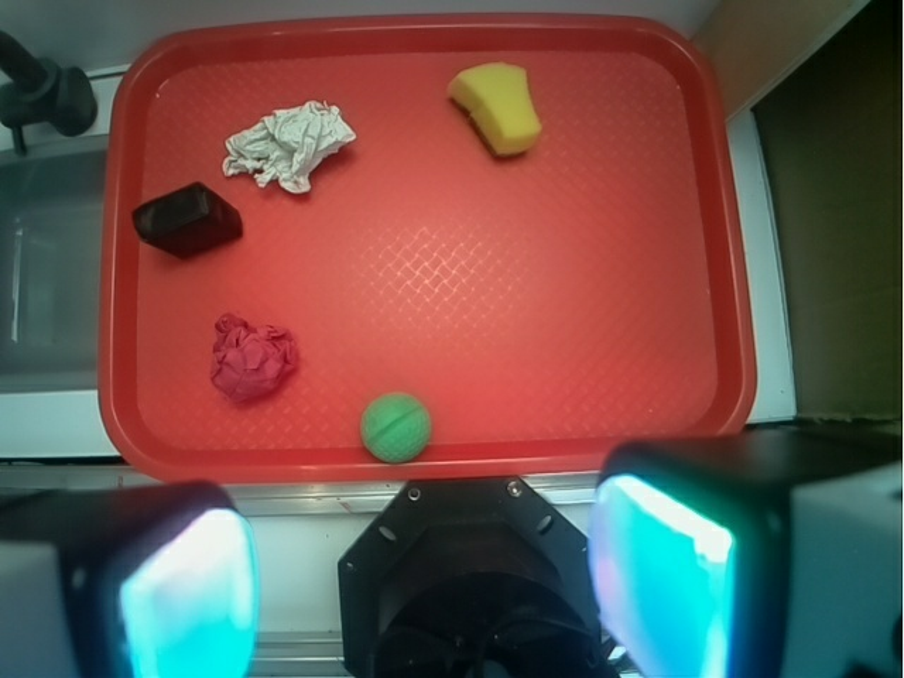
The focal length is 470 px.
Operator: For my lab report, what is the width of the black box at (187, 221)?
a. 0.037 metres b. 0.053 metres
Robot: b.
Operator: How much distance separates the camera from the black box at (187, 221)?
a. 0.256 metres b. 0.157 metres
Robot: a.
